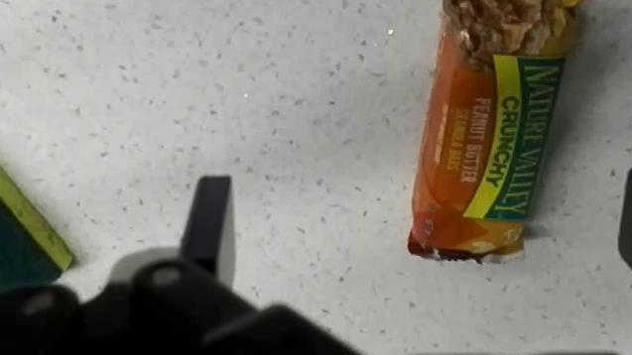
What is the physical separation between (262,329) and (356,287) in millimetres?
236

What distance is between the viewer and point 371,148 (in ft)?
0.949

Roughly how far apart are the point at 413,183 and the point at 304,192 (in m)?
0.045

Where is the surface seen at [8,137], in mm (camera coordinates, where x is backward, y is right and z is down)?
(-303, -131, -17)

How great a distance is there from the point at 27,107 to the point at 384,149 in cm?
14.8

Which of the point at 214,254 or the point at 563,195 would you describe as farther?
the point at 563,195

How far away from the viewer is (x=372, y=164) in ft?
0.962

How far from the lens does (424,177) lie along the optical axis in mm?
272

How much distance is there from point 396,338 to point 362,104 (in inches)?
4.73

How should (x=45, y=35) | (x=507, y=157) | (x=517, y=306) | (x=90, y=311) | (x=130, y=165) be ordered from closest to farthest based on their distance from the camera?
(x=90, y=311) → (x=507, y=157) → (x=45, y=35) → (x=130, y=165) → (x=517, y=306)

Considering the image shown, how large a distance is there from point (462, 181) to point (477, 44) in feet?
0.174

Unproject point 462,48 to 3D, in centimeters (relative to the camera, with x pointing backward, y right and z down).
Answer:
(-23.7, 4.8, -4.3)

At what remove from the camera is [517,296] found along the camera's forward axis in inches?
12.64

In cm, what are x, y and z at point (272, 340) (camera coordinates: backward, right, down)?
(-9.1, -0.5, 2.0)

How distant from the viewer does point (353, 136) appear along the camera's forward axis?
0.287 meters

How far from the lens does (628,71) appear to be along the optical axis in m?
0.263

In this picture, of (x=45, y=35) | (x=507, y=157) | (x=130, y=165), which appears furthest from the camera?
(x=130, y=165)

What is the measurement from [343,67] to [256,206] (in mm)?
75

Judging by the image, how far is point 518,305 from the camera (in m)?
0.324

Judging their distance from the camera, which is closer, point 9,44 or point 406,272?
point 9,44

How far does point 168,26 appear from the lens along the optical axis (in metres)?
0.270

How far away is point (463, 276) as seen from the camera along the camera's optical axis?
0.318m
